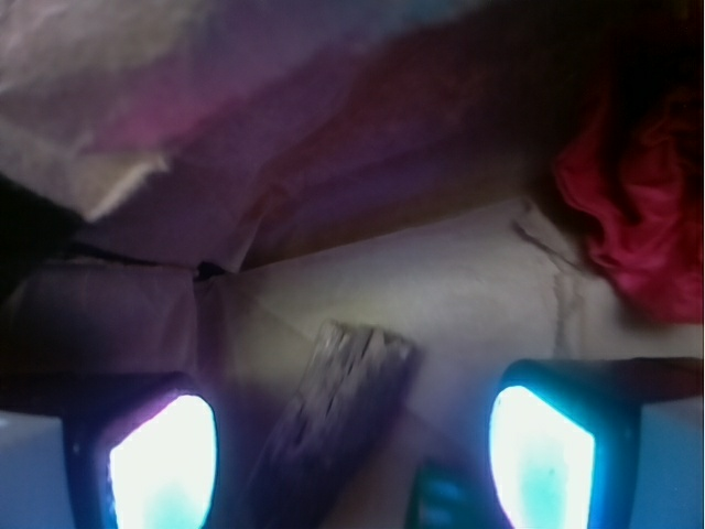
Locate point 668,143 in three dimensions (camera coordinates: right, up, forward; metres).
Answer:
(0.069, 0.026, 0.068)

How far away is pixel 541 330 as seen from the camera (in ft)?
0.317

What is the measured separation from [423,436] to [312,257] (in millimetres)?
64

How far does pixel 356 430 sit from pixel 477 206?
72 mm

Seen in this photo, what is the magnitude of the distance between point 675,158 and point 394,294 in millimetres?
74

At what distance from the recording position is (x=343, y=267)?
11.6 centimetres

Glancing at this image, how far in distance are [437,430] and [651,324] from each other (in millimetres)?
64

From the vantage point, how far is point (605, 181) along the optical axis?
0.083 metres

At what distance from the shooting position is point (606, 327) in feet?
0.302

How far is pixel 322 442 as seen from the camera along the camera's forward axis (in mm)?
96

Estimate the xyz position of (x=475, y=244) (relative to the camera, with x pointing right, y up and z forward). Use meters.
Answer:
(0.040, 0.007, 0.104)

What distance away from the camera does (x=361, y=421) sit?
9.7 centimetres

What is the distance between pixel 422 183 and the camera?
0.348 feet

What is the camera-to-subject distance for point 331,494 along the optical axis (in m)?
0.099

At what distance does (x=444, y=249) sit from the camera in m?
0.106

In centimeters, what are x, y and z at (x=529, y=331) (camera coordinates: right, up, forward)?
(5.3, -1.7, 9.7)

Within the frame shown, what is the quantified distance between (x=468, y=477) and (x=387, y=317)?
50 millimetres

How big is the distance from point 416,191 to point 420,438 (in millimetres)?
72
